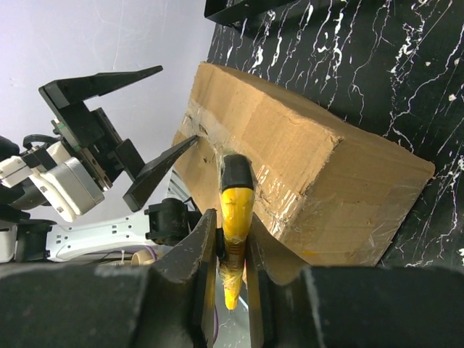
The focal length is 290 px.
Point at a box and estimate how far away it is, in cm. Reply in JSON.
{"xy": [338, 188], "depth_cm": 21.0}
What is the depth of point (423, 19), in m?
0.31
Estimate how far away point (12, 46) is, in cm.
59.4
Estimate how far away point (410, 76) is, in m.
0.32
